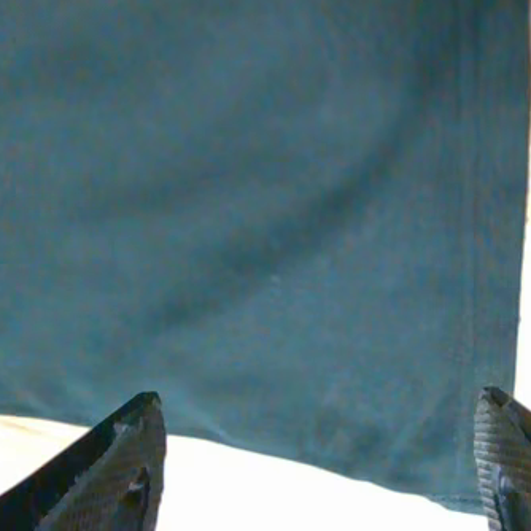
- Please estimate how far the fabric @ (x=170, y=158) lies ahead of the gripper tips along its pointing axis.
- Looks like 12.0 cm.
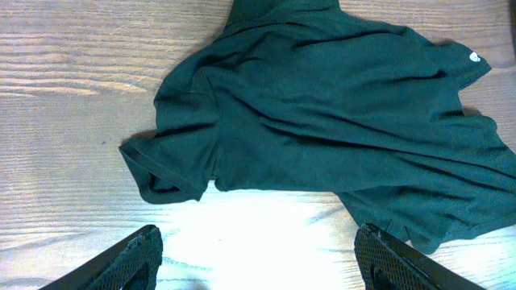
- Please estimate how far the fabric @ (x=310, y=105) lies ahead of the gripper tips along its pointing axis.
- Looks like 28.4 cm.
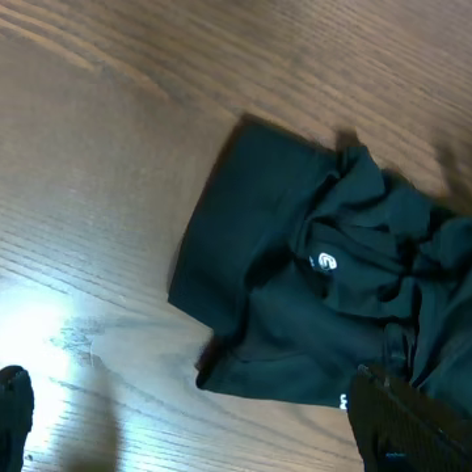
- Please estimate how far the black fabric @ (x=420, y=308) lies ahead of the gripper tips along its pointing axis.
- Looks like 24.6 cm.
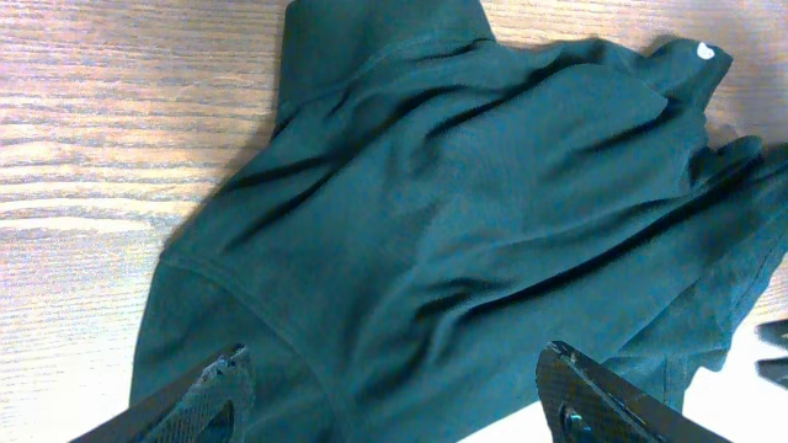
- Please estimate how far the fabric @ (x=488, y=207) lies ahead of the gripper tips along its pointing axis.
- Looks like 19.9 cm.
